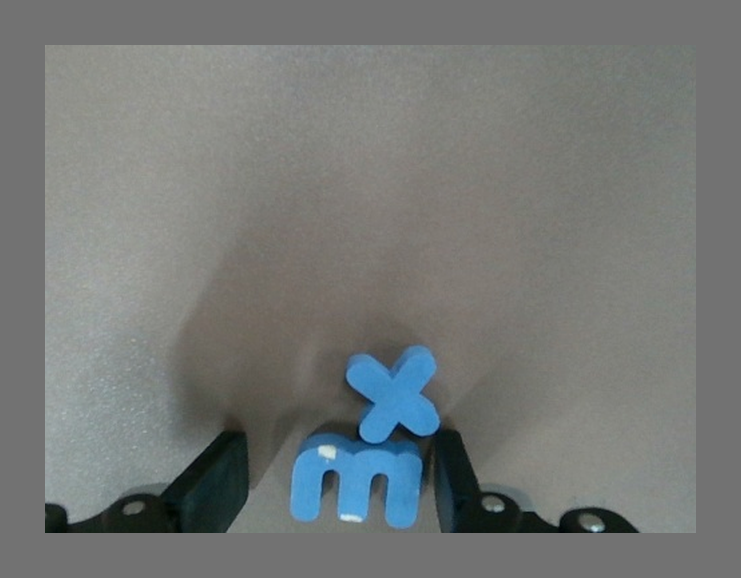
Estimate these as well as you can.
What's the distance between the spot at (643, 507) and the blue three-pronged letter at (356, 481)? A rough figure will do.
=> It's about 0.09 m.
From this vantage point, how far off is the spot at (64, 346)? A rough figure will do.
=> 0.14 m or so.
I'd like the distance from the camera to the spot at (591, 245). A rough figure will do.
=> That's 0.14 m.
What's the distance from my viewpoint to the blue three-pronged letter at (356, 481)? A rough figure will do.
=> Maybe 0.15 m.
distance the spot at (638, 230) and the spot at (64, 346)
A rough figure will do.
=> Somewhere around 0.16 m.
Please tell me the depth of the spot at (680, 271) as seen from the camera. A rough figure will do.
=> Its depth is about 0.14 m.
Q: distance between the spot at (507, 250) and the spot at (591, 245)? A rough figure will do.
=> Around 0.02 m.
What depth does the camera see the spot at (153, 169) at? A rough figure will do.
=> Close to 0.13 m.
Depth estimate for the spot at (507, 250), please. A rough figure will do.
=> Somewhere near 0.14 m.
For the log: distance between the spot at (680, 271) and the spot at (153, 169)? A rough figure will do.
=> About 0.15 m.
